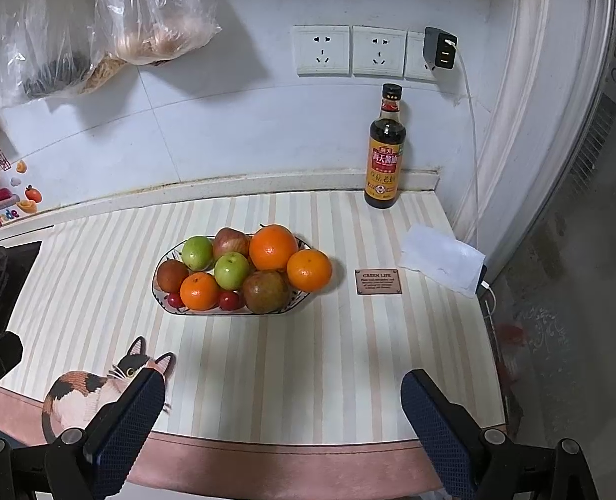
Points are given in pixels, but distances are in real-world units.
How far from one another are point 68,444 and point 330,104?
54.7cm

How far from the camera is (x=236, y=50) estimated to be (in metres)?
0.41

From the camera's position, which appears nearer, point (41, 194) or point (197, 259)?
point (197, 259)

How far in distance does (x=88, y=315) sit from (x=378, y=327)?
51.1 centimetres

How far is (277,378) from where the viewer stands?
1.287ft

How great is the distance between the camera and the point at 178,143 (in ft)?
1.76

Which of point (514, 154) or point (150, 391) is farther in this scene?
point (514, 154)

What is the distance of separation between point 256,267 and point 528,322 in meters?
0.52

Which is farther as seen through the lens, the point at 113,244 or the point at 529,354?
the point at 113,244

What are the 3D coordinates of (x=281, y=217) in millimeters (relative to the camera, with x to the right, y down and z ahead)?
(-50, -63, 585)

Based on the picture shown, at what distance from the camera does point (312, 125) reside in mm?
530

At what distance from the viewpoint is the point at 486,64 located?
40.0cm

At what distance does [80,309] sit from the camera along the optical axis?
0.47 metres

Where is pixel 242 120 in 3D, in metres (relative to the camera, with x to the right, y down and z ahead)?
(-0.112, -0.235, 0.511)

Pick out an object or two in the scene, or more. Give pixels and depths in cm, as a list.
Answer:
- patterned oval plate (167, 307): 43.8 cm
- soy sauce bottle (385, 149): 48.9 cm
- white cloth (442, 258): 48.7 cm

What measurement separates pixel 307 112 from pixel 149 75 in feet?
0.92

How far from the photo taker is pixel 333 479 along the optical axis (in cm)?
30.3

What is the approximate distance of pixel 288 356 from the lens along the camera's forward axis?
1.354 feet
